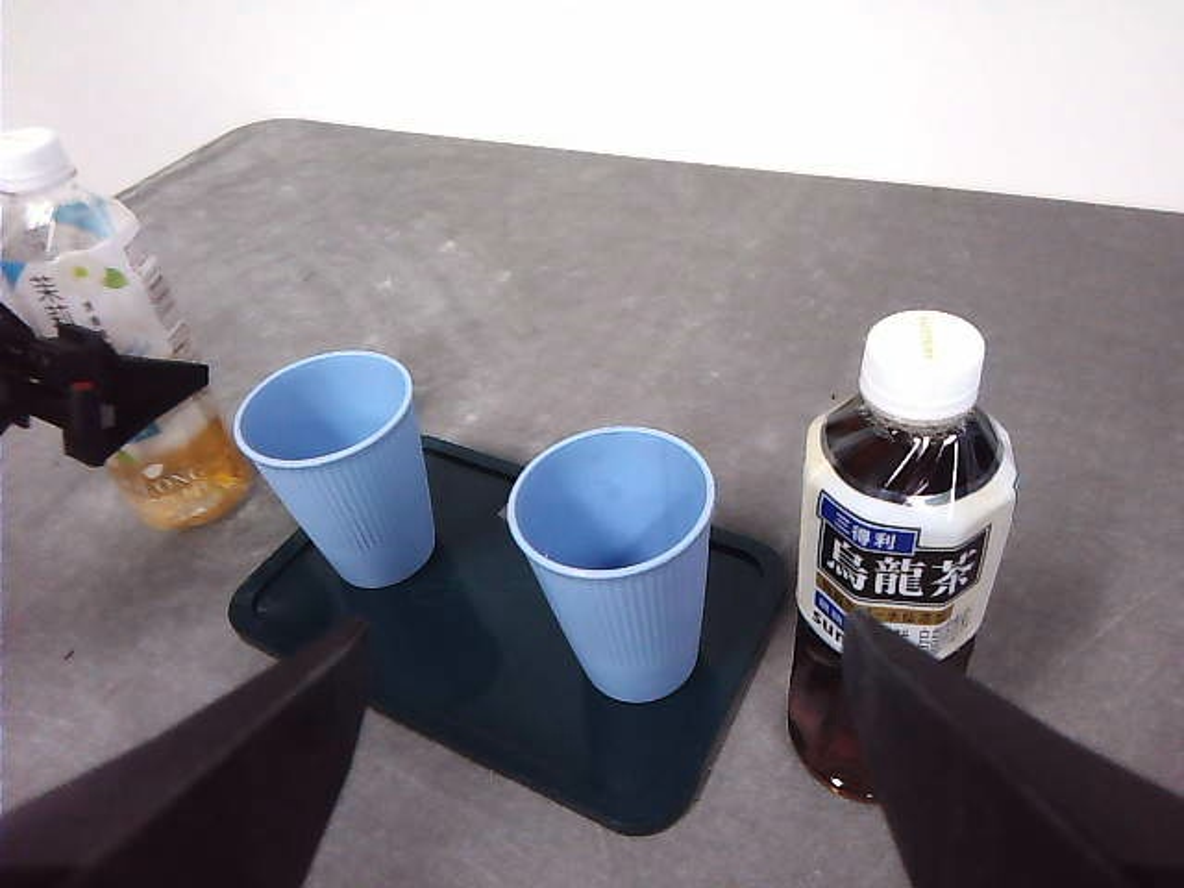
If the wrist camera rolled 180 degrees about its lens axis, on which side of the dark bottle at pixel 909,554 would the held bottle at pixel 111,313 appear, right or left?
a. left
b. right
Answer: b
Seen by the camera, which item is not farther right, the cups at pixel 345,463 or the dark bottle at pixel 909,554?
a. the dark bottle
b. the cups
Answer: b
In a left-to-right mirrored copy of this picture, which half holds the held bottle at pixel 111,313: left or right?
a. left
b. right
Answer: b
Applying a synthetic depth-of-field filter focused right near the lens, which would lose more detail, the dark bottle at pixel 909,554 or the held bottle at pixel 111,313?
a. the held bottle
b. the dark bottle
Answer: a
